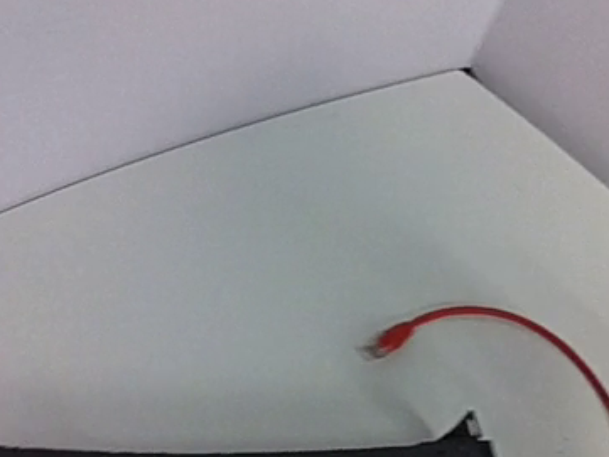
depth offset the surface at (409, 295) relative to the surface at (452, 405) (centimeters): 6.2
the surface at (532, 398) camera range (centimeters): 39.1
the surface at (495, 370) depth (from camera) (centimeters): 40.3
the surface at (409, 295) to the surface at (532, 398) straight line (centimeters): 12.4
